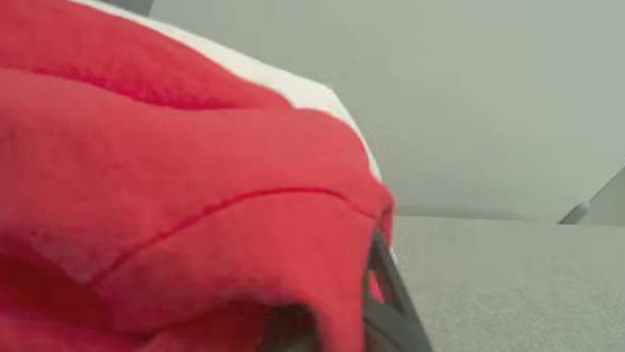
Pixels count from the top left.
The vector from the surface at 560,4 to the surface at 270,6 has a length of 390 millimetres.
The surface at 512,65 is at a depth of 694 millimetres.
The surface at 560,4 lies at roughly 647 millimetres from the camera.
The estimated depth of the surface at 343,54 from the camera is 582 millimetres.
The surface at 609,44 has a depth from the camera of 738 millimetres.
